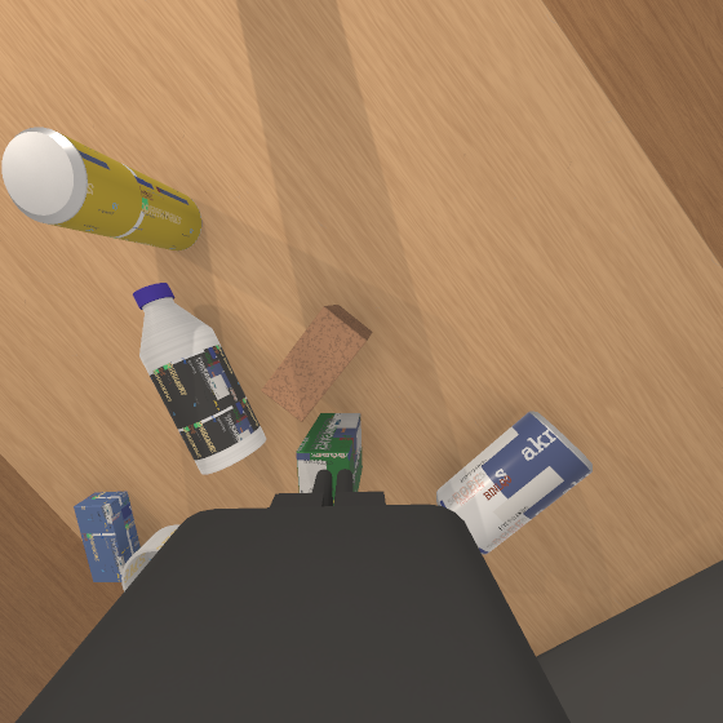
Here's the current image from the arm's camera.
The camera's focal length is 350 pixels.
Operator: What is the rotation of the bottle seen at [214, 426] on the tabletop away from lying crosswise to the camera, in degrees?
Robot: 66°
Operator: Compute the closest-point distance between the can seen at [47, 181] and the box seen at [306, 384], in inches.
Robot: 5.6 inches
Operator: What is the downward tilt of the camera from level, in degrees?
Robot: 78°
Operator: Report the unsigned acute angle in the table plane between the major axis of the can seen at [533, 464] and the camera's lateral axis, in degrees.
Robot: 46°
